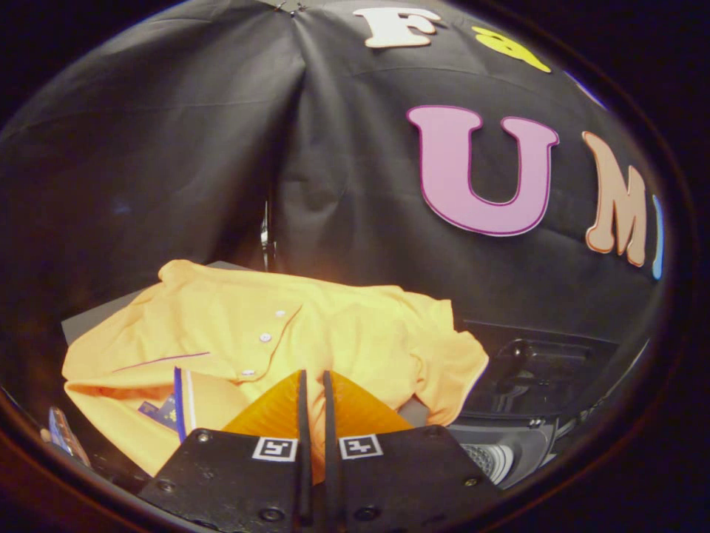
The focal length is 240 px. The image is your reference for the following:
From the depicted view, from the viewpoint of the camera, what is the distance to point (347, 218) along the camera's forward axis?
56.4 cm

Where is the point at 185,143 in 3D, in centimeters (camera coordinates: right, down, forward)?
(-26.8, -24.2, 27.8)

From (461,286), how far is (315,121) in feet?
1.769

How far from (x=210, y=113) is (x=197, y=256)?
0.314 m

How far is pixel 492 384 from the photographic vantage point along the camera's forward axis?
0.403 meters

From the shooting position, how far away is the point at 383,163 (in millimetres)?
483

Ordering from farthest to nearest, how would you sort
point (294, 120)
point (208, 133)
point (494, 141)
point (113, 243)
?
point (294, 120), point (494, 141), point (208, 133), point (113, 243)

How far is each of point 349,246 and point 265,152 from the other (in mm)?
320

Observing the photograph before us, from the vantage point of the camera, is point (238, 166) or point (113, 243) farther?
point (238, 166)

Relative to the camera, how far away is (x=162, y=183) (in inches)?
10.78

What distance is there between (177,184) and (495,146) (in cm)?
58.8

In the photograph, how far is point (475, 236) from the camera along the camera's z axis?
0.449 metres

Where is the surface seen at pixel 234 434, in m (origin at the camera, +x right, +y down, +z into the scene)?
(-0.038, 0.066, 0.055)

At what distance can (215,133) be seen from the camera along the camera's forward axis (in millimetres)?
316

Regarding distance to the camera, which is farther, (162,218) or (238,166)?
(238,166)

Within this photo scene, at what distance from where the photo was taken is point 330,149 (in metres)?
0.495

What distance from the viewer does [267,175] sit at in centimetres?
47.9
